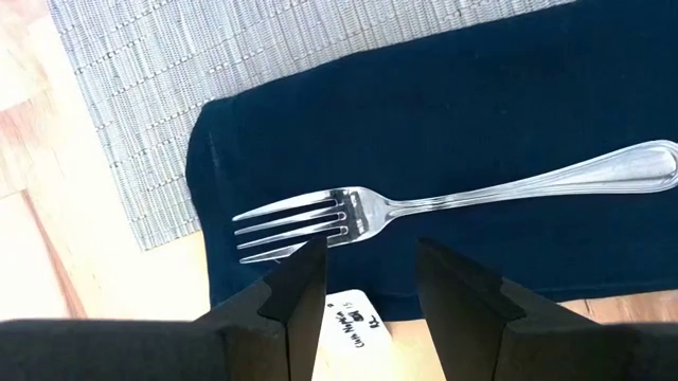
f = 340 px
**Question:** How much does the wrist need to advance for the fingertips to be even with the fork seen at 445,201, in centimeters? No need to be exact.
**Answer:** Looking down the gripper's axis, the fingertips are behind the fork seen at 445,201 by 5 cm.

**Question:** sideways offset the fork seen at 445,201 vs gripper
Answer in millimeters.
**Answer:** The left-right offset of the fork seen at 445,201 with respect to the end effector is 38 mm to the right.

